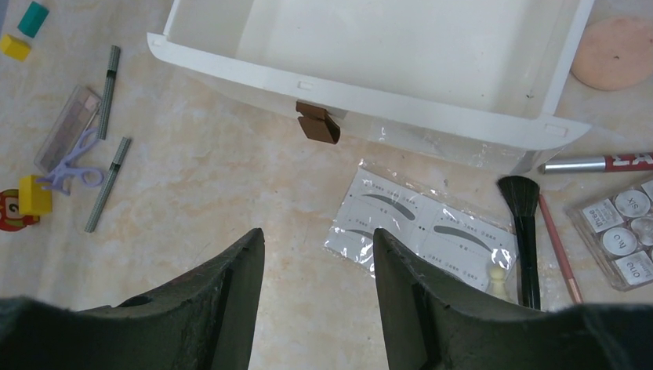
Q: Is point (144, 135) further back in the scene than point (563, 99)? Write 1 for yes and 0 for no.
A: 1
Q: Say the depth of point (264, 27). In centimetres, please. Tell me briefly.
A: That's 27.9 cm.
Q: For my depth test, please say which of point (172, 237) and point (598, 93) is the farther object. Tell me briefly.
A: My answer is point (172, 237).
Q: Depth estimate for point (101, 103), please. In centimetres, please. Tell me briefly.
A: The depth is 45.4 cm.
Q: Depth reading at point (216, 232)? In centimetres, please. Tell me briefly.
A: Approximately 36.9 cm.
